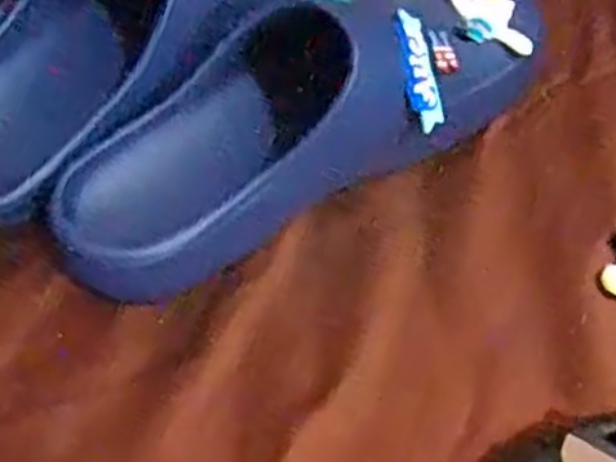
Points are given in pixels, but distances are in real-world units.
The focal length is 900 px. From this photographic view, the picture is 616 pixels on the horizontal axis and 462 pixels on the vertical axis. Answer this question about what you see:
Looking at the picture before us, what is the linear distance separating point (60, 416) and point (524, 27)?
32.2 cm

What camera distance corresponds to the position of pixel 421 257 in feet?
1.573

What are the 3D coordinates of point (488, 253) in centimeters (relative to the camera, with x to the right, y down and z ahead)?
(9.7, 1.2, 48.3)

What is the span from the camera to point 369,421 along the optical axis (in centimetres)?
42.9

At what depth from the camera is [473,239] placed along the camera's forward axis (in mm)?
487

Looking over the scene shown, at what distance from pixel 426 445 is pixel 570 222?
15.3 cm

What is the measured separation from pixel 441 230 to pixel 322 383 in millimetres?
112

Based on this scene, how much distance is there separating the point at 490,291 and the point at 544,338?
37 mm

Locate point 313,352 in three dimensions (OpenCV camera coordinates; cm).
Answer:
(0.3, 6.0, 44.6)

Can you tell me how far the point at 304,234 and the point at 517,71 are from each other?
0.495 feet

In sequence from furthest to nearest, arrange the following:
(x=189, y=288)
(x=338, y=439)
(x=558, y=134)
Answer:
(x=558, y=134)
(x=189, y=288)
(x=338, y=439)

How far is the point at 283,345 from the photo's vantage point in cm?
44.7

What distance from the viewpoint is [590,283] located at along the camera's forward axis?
47.4cm

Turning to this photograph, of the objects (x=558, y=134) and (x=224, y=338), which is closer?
(x=224, y=338)

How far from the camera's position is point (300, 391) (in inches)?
17.08

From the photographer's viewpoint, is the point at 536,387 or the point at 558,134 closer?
the point at 536,387

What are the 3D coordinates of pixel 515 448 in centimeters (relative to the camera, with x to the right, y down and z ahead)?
(9.9, 10.3, 43.0)

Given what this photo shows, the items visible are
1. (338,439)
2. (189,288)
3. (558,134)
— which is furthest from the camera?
(558,134)

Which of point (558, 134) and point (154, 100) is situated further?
point (558, 134)

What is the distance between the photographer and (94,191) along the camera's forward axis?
1.475ft

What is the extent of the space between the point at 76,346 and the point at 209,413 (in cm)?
7.9

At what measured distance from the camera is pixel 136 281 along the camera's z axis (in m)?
0.459

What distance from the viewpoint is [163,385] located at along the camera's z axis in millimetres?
438
